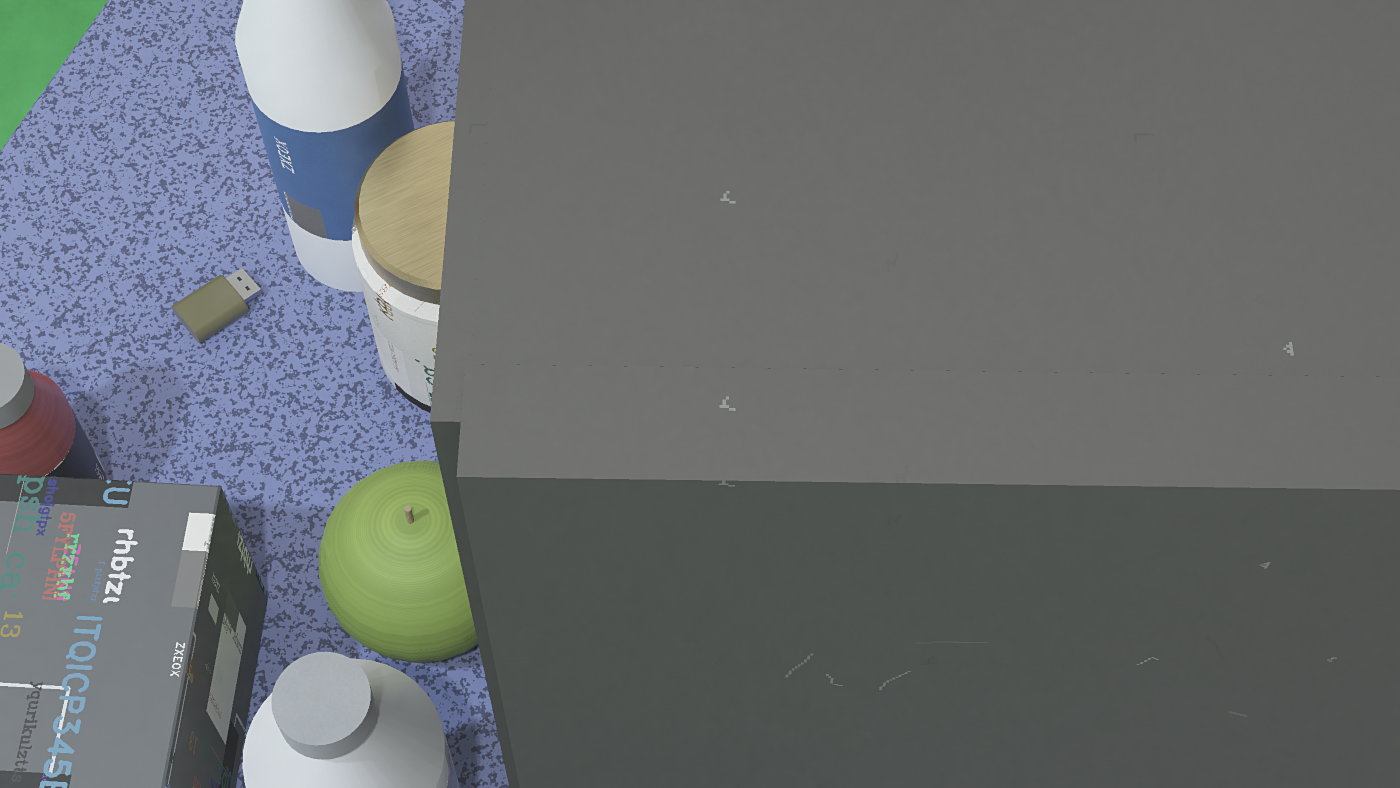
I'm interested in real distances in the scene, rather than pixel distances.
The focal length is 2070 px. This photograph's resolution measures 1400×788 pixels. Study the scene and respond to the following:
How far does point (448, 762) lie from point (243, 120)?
37.0cm

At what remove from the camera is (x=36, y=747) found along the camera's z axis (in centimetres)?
68.4

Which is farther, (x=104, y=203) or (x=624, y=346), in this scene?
(x=104, y=203)

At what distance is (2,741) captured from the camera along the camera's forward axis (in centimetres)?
68.5

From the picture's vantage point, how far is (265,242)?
2.953 feet

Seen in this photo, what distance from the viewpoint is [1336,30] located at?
258mm

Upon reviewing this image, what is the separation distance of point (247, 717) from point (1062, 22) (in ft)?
1.977

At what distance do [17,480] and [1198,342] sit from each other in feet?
1.902

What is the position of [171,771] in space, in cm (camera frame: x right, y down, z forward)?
(-17.5, 12.5, 68.7)

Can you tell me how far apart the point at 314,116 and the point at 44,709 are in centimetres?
23.9

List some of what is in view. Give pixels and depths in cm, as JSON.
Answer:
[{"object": "plug", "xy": [216, 304], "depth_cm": 87.3}]

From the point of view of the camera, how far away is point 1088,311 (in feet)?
0.781

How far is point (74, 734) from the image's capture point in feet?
2.252

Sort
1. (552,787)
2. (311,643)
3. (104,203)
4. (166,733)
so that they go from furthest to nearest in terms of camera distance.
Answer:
(104,203) → (311,643) → (166,733) → (552,787)

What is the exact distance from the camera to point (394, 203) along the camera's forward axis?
2.574 ft

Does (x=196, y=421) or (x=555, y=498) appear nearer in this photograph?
(x=555, y=498)

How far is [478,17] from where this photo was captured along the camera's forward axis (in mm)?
258

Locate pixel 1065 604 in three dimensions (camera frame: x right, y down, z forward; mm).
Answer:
(45, 26, 255)
